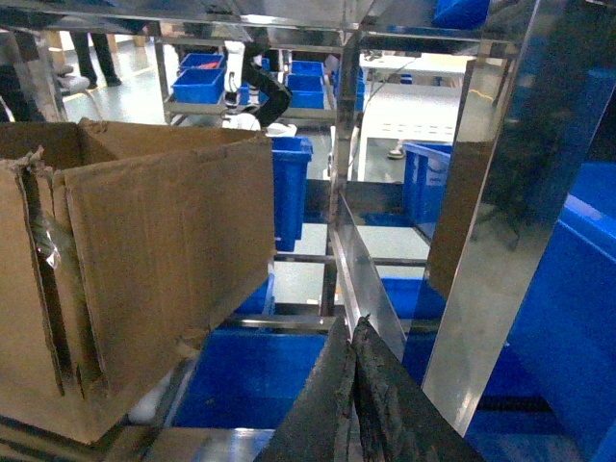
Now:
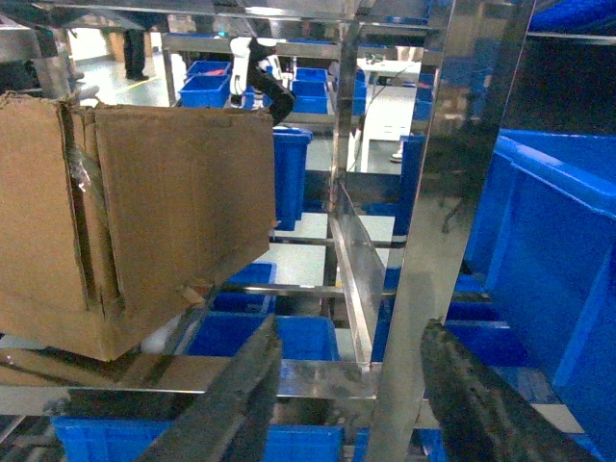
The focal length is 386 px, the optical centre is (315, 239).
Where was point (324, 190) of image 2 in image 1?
[323, 199]
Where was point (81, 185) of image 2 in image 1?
[50, 259]
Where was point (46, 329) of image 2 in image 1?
[16, 408]
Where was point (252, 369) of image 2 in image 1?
on the gripper
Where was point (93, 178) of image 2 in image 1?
[65, 249]
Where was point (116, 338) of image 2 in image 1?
[99, 417]
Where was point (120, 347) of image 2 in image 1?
[104, 426]
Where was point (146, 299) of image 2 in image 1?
[133, 368]
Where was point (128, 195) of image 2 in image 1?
[108, 262]
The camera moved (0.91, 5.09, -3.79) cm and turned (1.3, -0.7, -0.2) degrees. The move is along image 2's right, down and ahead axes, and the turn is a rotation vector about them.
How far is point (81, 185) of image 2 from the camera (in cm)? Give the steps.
Same point in image 1: (50, 259)
Lens distortion: small
Corrected for the turn = (50, 259) rotated by (-1.3, 0.7, 0.2) degrees = (56, 267)
Disparity in y = 267 − 185 = 82 px
Pixels from centre = 267 − 239 = 28 px
Depth = (focal length × move down − pixels from centre × move ahead) / disparity = (386 × 5.09 − 28 × (-3.79)) / 82 = (1964.74 − (-106.12)) / 82 = 2070.86 / 82 = 25.3 cm
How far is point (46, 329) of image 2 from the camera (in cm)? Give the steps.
Same point in image 1: (16, 408)
Lens distortion: small
Corrected for the turn = (16, 408) rotated by (-1.3, 0.7, 0.2) degrees = (20, 416)
Disparity in y = 416 − 329 = 87 px
Pixels from centre = 416 − 239 = 177 px
Depth = (focal length × move down − pixels from centre × move ahead) / disparity = (386 × 5.09 − 177 × (-3.79)) / 87 = (1964.74 − (-670.83)) / 87 = 2635.57 / 87 = 30.3 cm
